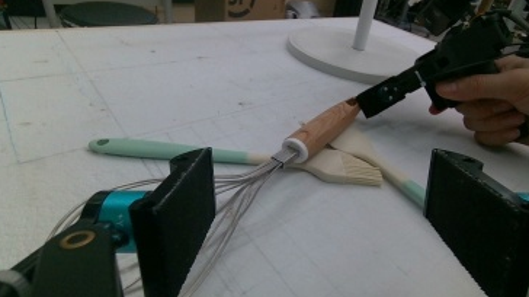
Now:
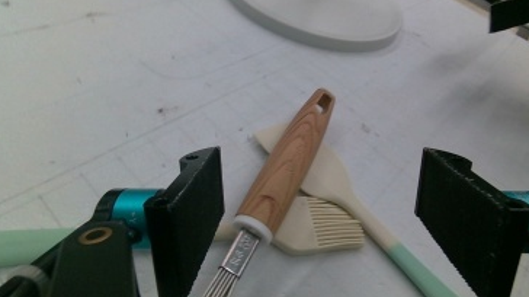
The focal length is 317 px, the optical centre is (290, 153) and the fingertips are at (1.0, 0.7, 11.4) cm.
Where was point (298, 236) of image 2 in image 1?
[330, 167]
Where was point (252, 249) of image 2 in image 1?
[291, 155]
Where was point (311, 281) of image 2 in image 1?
[340, 197]
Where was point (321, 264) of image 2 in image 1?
[348, 190]
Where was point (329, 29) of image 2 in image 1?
[364, 69]
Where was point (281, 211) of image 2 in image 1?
[315, 142]
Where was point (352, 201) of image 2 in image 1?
[373, 157]
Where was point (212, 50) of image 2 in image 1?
[278, 78]
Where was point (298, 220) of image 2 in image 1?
[330, 159]
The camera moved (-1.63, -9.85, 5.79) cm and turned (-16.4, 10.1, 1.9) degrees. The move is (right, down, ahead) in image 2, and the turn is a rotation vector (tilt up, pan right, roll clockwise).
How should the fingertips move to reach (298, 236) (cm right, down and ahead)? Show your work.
In image 1: (330, 167)
Lens distortion: small
Corrected for the turn = (330, 167) rotated by (16.4, -10.1, -1.9) degrees = (273, 74)
Disparity in y = 74 - 236 = -162 px
Pixels from centre = 74 - 153 = -79 px
Depth = (focal length * move down - pixels from centre * move ahead) / disparity = (317 * (-9.85) - (-79) * 5.79) / (-162) = (-3122.45 - (-457.41)) / (-162) = -2665.04 / (-162) = 16.5 cm
Right of the camera = (x - centre x) * depth / focal length = (298 - 290) * 16.5 / 317 = 0.4 cm
Down from the camera = (y - centre y) * depth / focal length = (236 - 153) * 16.5 / 317 = 4.3 cm
Offset = (right, down, depth) - fingertips = (0.4, 4.3, 16.5) - (1.0, 0.7, 11.4) = (-0.6, 3.6, 5.1) cm
Between the fingers? no
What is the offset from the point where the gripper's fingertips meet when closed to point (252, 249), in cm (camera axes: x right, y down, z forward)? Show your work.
In image 1: (291, 155)
Lens distortion: small
Corrected for the turn = (291, 155) rotated by (16.4, -10.1, -1.9) degrees = (232, 62)
Disparity in y = 62 - 249 = -187 px
Pixels from centre = 62 - 153 = -91 px
Depth = (focal length * move down - pixels from centre * move ahead) / disparity = (317 * (-9.85) - (-91) * 5.79) / (-187) = (-3122.45 - (-526.89)) / (-187) = -2595.56 / (-187) = 13.9 cm
Right of the camera = (x - centre x) * depth / focal length = (252 - 290) * 13.9 / 317 = -1.7 cm
Down from the camera = (y - centre y) * depth / focal length = (249 - 153) * 13.9 / 317 = 4.2 cm
Offset = (right, down, depth) - fingertips = (-1.7, 4.2, 13.9) - (1.0, 0.7, 11.4) = (-2.7, 3.5, 2.5) cm
Between the fingers? no
